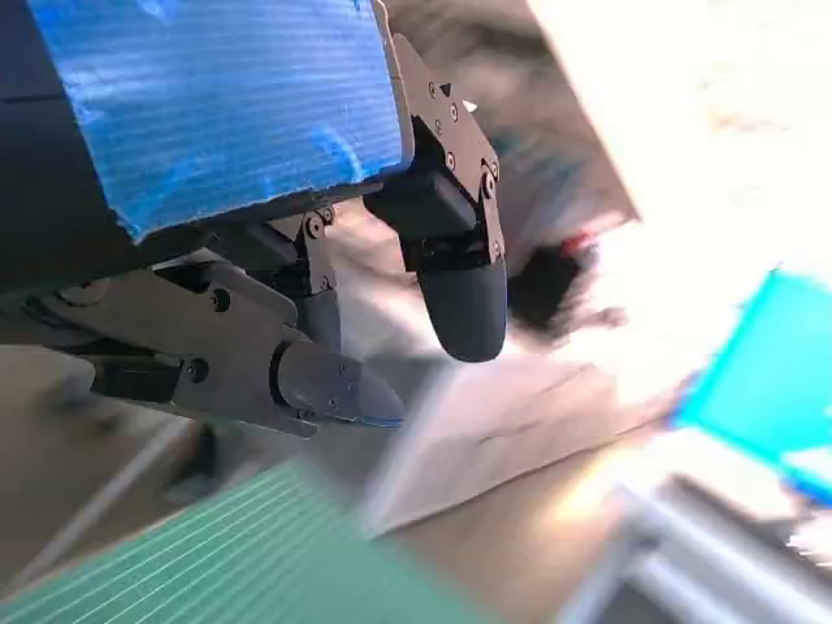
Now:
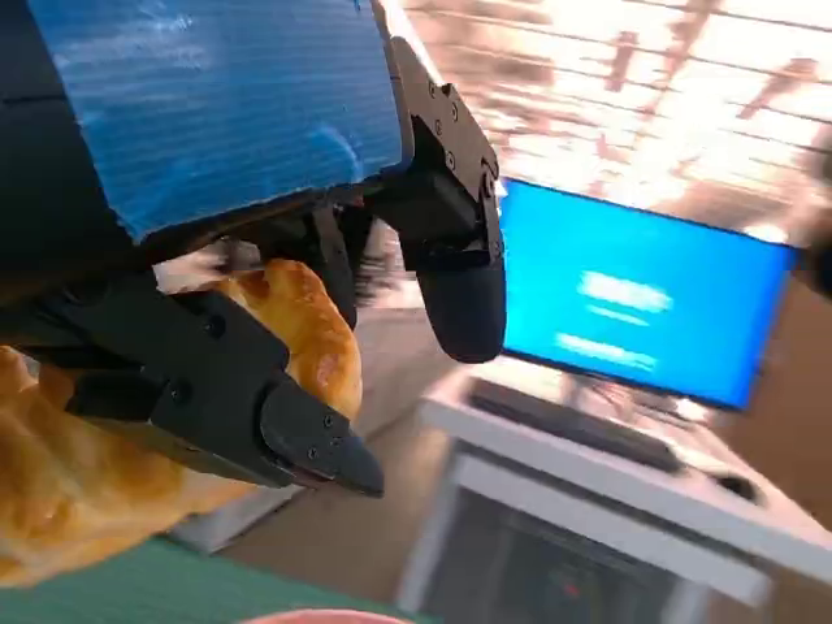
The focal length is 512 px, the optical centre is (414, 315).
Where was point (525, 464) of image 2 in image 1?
[716, 588]
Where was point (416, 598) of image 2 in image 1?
out of view
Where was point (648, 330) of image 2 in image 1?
out of view
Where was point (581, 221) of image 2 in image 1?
out of view
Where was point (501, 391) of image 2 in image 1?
[694, 492]
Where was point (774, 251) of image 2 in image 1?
out of view
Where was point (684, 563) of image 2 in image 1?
out of view
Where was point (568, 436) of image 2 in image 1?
[777, 573]
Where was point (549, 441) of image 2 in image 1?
[753, 572]
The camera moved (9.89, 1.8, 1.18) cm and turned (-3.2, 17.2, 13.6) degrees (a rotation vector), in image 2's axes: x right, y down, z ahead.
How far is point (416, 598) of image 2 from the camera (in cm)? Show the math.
In image 1: out of view, so can't triangulate
Depth by eye ≈ 118.6 cm
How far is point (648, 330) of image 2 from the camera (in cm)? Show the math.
In image 1: out of view, so can't triangulate
Depth by eye ≈ 96.9 cm
